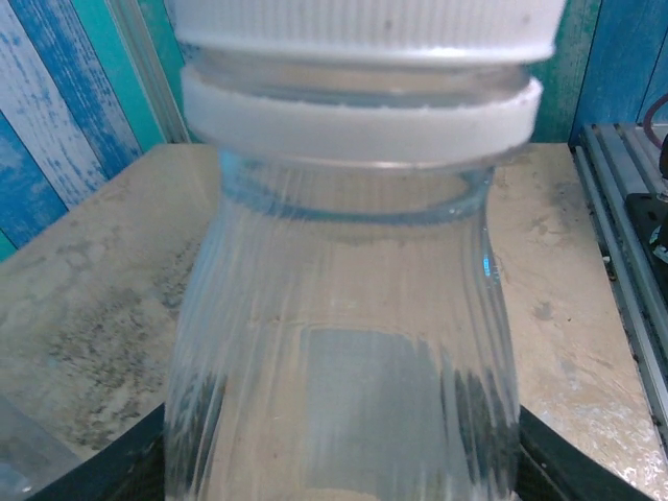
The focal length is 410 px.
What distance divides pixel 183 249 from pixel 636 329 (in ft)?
1.531

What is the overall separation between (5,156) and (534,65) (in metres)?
0.740

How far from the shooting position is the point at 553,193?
1.580 ft

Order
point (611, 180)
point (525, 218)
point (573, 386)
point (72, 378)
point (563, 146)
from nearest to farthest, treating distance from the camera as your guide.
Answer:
point (573, 386) → point (72, 378) → point (525, 218) → point (611, 180) → point (563, 146)

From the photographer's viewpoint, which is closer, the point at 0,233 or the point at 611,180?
the point at 611,180

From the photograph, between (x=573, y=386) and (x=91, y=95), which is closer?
(x=573, y=386)

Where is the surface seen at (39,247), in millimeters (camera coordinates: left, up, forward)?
(401, 4, 545)

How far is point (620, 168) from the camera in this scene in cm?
50.5

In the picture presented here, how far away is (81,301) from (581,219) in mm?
555

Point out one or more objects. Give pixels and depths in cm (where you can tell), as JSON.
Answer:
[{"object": "sandy bench", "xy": [95, 293], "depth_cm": 45.3}, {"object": "clear ribbed plastic bottle", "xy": [339, 346]}]

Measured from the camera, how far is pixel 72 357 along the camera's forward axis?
0.384 meters

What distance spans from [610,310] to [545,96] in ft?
1.265

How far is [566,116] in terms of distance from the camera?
1.993 feet

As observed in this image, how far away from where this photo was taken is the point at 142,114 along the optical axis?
0.760 metres

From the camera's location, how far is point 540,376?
0.304m

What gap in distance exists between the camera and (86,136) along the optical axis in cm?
65.3

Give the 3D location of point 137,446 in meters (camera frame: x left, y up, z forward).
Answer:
(0.031, -0.030, 0.063)

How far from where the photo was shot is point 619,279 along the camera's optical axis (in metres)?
0.375
